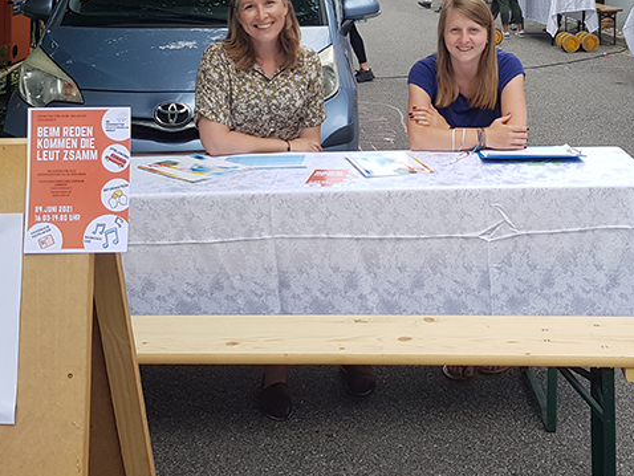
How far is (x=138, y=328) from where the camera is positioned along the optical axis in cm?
342

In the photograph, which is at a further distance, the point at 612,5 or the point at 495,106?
the point at 612,5

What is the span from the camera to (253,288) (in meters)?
3.68

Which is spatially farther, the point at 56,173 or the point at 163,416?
the point at 163,416

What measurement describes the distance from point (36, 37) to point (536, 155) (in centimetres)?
1114

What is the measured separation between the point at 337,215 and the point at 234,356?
66 centimetres

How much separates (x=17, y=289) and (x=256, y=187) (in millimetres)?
1649

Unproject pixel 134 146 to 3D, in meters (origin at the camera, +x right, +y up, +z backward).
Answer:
(-0.93, 0.47, -5.31)

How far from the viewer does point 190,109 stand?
17.6 feet

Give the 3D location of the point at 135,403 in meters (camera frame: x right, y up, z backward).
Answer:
(-0.40, -0.37, -2.37)

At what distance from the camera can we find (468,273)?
3611mm

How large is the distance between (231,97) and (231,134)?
8.4 inches

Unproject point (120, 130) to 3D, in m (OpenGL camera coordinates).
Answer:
(-0.39, 0.21, -2.06)

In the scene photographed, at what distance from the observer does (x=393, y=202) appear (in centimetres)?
354

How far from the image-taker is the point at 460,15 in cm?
429

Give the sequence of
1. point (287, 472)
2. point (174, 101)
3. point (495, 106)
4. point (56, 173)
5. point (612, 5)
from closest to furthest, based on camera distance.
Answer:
1. point (56, 173)
2. point (287, 472)
3. point (495, 106)
4. point (174, 101)
5. point (612, 5)

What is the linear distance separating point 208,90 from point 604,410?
2.26m

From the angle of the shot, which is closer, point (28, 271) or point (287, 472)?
point (28, 271)

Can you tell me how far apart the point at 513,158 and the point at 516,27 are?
14447 mm

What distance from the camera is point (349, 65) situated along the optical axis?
20.2 ft

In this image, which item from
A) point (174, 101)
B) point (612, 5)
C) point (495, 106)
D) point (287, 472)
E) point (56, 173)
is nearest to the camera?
point (56, 173)

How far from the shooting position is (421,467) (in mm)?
3550

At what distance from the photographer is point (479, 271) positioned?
11.8 ft
